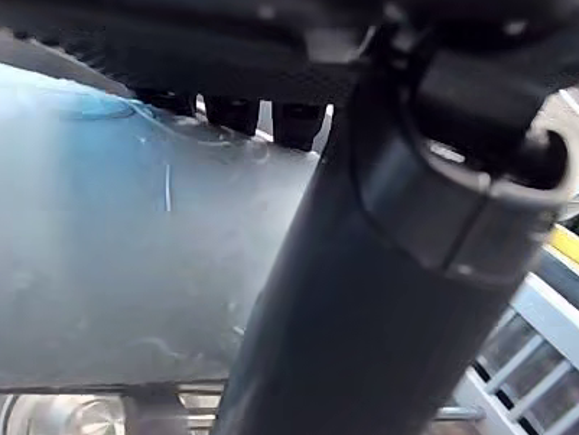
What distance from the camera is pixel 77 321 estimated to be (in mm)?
84

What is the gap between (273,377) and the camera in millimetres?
69

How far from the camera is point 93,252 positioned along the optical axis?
0.084m

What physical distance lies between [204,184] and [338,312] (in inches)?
1.89

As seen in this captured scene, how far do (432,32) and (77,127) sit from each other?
0.220ft

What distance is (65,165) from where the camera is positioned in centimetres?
8.3

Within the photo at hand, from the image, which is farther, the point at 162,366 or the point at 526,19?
the point at 162,366

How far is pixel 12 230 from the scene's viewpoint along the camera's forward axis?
0.078 m

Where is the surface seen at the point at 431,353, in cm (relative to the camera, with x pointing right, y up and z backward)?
(2.0, -1.9, -6.2)

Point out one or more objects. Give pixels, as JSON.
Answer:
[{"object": "cup", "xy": [45, 224]}]

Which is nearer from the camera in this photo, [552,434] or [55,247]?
[55,247]

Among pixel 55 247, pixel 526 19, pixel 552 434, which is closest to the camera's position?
pixel 526 19

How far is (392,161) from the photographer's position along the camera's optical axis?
0.052m

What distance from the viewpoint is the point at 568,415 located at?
0.693ft

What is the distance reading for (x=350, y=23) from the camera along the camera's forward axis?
5.0 cm

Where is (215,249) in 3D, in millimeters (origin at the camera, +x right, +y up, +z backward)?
(-16, -7, -97)
